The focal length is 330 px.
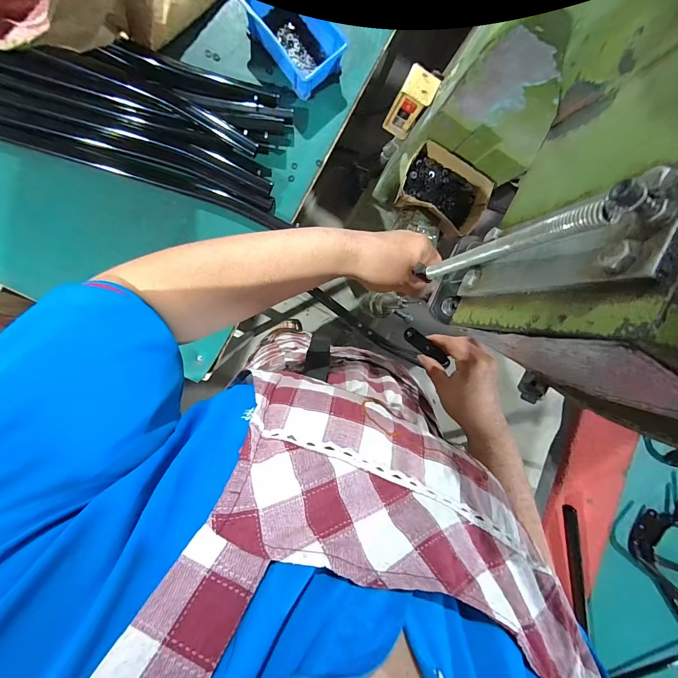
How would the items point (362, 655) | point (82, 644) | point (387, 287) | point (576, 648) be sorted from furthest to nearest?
point (387, 287) > point (576, 648) > point (362, 655) > point (82, 644)

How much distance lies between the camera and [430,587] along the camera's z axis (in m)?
0.163

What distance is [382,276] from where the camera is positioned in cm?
32.6

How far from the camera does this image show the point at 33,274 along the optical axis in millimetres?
518

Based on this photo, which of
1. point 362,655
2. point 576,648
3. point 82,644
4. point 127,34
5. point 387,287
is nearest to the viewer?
point 82,644

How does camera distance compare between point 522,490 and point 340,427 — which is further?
point 522,490

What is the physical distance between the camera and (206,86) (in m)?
0.499

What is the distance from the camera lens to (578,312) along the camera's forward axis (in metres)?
0.125

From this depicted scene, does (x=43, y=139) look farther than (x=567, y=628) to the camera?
Yes

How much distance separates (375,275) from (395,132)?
17.24 inches

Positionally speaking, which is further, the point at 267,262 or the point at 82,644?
the point at 267,262

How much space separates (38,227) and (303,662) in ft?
2.194

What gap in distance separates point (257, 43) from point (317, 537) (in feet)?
2.322

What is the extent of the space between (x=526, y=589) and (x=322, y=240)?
289mm

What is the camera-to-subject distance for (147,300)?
257mm

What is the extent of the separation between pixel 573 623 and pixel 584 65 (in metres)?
0.338

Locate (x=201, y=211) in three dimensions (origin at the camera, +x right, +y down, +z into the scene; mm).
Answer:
(-227, -210, 547)

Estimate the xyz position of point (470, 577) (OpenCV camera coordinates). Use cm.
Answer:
(7.0, 12.6, 17.5)

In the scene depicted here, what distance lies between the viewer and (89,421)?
6.85 inches

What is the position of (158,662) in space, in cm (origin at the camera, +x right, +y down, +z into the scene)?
(-6.7, 11.9, 12.2)

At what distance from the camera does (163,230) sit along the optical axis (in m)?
0.547

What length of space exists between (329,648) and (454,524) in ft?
0.312

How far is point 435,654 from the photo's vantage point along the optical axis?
0.510 feet
